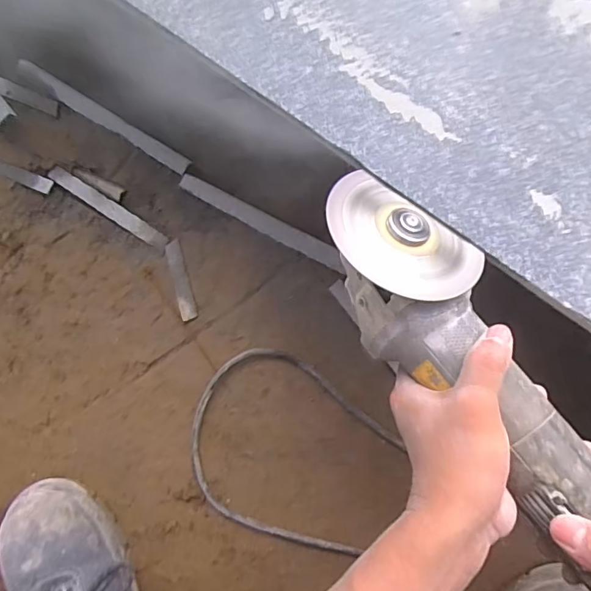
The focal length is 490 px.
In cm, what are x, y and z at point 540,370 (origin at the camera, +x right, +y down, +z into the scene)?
(26.4, 8.1, 52.6)

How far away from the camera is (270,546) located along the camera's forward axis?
0.491 m

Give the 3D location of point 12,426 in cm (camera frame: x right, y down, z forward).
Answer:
(-32.1, 14.8, 55.2)

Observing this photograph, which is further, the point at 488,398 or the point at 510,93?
the point at 510,93

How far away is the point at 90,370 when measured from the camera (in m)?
0.555

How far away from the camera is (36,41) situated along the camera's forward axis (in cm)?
58.4

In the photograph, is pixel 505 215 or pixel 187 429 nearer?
pixel 505 215

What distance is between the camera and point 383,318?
31.6cm

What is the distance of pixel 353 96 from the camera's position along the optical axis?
343 mm

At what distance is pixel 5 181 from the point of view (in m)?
0.597

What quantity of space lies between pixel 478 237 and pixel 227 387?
1.004ft

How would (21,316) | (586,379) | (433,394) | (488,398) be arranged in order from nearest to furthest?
(488,398) < (433,394) < (586,379) < (21,316)

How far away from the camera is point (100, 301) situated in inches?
22.36

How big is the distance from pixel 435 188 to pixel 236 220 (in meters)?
0.276

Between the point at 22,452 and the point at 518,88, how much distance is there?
597mm

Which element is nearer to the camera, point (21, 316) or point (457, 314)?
point (457, 314)

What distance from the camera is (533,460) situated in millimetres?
281

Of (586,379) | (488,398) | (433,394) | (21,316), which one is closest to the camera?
(488,398)

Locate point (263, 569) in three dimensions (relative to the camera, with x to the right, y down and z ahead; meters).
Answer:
(-0.033, 0.280, 0.499)

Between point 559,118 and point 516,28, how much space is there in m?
0.072

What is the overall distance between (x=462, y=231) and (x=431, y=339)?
0.077m

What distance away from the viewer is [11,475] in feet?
1.778

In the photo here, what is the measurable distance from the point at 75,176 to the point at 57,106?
8.5cm
